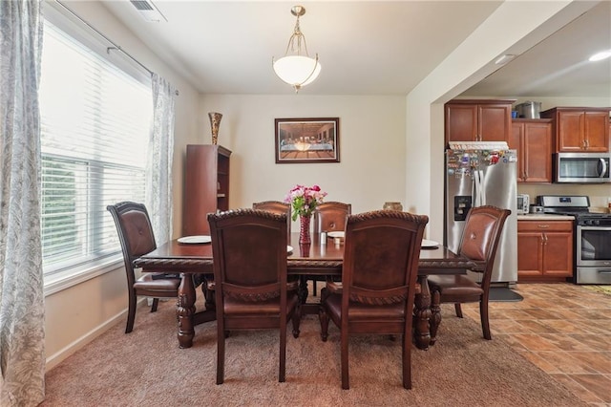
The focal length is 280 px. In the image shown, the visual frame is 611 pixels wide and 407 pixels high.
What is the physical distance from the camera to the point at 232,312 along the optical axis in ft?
5.39

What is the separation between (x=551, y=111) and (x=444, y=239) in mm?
2432

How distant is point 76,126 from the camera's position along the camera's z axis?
6.94 feet

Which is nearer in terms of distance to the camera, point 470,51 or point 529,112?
point 470,51

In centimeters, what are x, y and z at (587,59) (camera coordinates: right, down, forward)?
(308, -157, 310)

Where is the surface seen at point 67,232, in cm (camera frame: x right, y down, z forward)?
(-174, 21, 208)

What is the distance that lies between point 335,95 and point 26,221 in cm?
377

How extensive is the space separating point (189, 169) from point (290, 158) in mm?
1440

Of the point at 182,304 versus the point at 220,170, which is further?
the point at 220,170

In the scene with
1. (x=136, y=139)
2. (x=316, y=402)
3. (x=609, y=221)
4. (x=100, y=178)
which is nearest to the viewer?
(x=316, y=402)

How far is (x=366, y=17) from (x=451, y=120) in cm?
194

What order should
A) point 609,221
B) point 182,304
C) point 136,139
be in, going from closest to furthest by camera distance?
point 182,304
point 136,139
point 609,221

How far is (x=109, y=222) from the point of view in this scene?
8.21 feet

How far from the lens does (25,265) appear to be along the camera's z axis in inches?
57.5

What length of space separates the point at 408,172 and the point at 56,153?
13.1 ft

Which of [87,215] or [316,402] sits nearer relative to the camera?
[316,402]

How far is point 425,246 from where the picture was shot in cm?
211

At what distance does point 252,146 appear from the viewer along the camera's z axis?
4.29 metres

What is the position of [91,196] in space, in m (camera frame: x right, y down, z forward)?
(-1.73, -0.06, 2.29)

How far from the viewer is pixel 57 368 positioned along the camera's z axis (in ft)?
6.01

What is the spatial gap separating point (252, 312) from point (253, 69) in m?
2.82

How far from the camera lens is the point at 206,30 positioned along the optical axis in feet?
8.41

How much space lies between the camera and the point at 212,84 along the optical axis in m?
3.86
